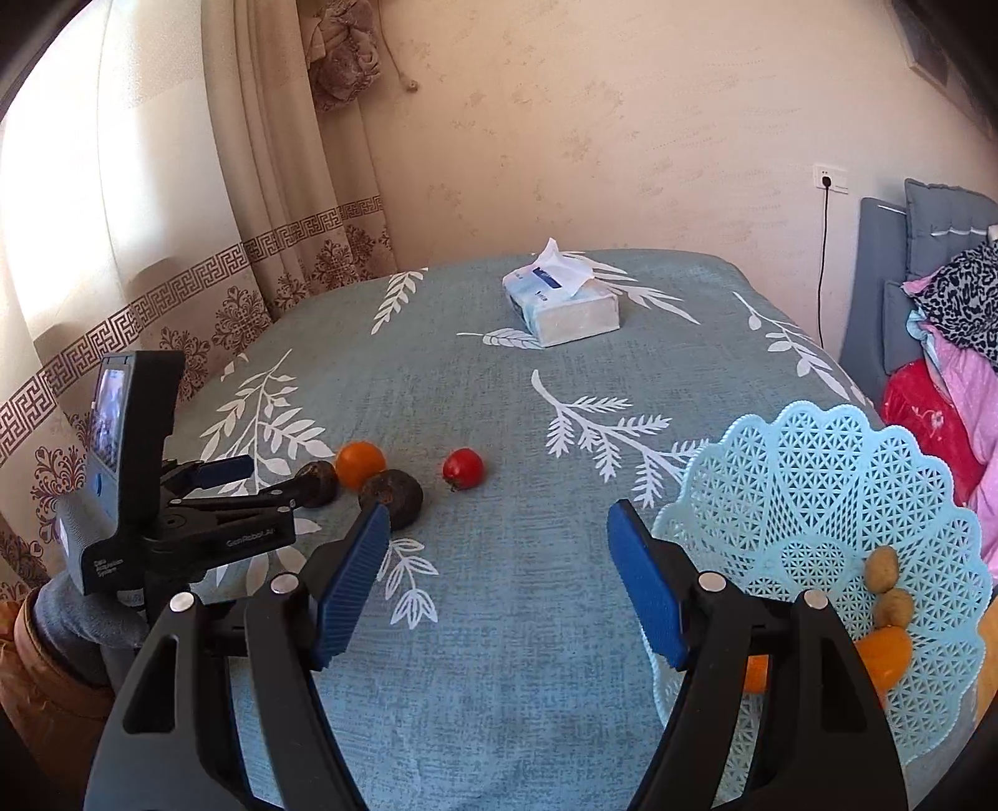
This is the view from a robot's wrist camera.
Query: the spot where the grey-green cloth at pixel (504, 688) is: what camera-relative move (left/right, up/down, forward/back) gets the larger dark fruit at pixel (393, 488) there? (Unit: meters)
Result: right: 0.069, down: 0.080, back: 0.089
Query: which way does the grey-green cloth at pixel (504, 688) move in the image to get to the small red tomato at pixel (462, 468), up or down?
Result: up
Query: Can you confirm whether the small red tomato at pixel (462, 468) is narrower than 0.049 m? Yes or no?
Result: Yes.
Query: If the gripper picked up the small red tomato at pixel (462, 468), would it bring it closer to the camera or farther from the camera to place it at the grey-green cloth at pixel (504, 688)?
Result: closer
